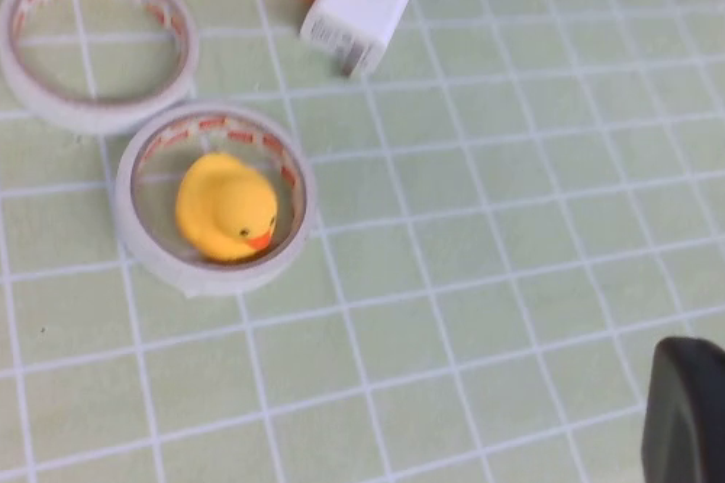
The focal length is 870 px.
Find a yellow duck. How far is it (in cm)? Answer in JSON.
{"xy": [228, 203], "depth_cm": 39.2}
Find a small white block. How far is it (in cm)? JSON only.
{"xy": [353, 16], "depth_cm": 47.0}
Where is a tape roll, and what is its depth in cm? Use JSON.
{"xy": [86, 116], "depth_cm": 41.0}
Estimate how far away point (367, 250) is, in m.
0.443
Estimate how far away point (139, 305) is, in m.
0.392
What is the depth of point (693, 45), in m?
0.604
